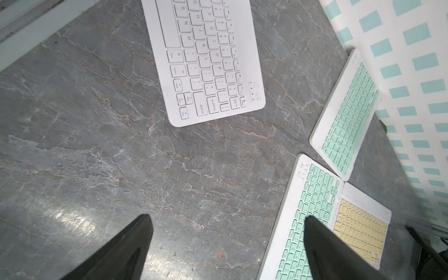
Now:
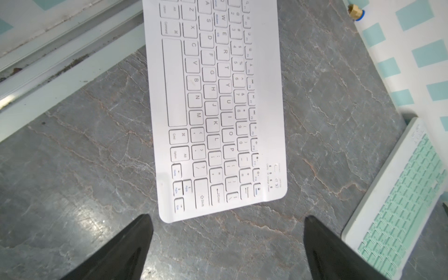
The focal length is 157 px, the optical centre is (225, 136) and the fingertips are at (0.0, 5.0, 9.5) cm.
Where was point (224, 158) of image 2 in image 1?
[214, 75]
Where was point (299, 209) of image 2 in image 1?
[276, 119]
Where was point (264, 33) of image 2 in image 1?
out of view
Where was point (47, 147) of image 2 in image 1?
[63, 64]
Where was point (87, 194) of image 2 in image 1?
[106, 105]
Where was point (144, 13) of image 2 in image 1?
out of view
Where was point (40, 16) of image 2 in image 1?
out of view
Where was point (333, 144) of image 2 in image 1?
[296, 69]
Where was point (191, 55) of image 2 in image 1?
out of view
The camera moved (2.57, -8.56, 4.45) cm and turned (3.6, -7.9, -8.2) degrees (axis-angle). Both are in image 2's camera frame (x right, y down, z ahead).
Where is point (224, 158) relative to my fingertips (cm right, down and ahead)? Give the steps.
In image 1: (214, 75)
Lens distortion: small, but non-square pixels can throw off triangulation
Depth by eye ≈ 17.4 cm
Right of the camera = (x − centre x) × depth / focal length = (224 − 225) × 17.4 / 157 = -0.1 cm
Down from the camera = (y − centre y) × depth / focal length = (158 − 136) × 17.4 / 157 = 2.4 cm
Offset = (right, down, depth) − fingertips = (-0.1, 2.4, 17.4) − (0.0, 5.0, 9.5) = (-0.1, -2.6, 7.9) cm
Between the fingers? no
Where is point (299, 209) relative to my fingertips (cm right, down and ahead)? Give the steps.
In image 1: (276, 119)
Lens distortion: small, but non-square pixels can throw off triangulation
Depth by eye ≈ 20.8 cm
Right of the camera ≈ 9.8 cm
Down from the camera ≈ 9.1 cm
Offset = (right, down, depth) − fingertips = (9.8, 9.1, 20.8) − (0.0, 5.0, 9.5) = (9.8, 4.1, 11.3) cm
Between the fingers? no
